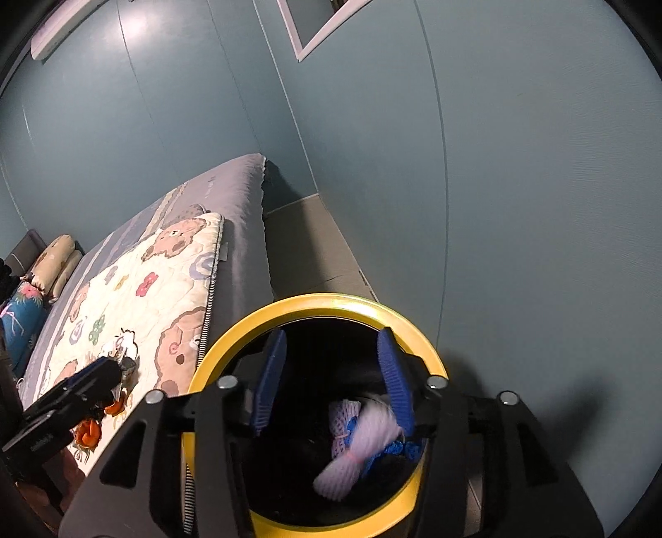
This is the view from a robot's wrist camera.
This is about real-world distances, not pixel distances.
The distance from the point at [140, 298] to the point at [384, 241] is 59.8 cm.
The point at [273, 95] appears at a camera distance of 128.0 cm.
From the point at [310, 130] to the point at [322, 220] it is 57.9 cm.
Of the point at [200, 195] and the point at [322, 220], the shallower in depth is the point at [200, 195].
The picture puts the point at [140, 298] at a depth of 46.6 cm.
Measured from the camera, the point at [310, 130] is 101.7 cm away.
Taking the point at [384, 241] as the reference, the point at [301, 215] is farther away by 101.3 cm.
